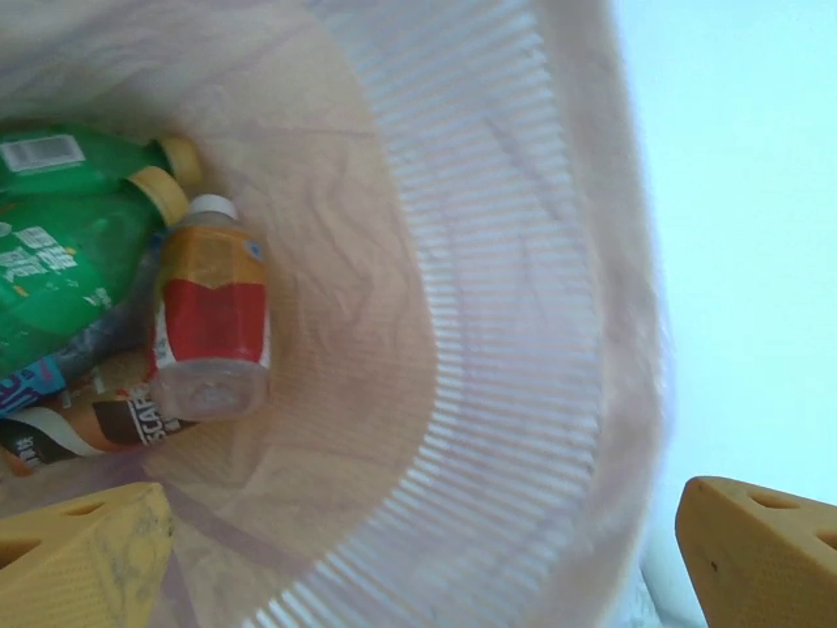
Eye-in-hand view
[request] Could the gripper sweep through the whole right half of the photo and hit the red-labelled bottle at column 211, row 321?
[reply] no
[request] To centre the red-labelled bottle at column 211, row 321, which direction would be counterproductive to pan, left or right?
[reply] right
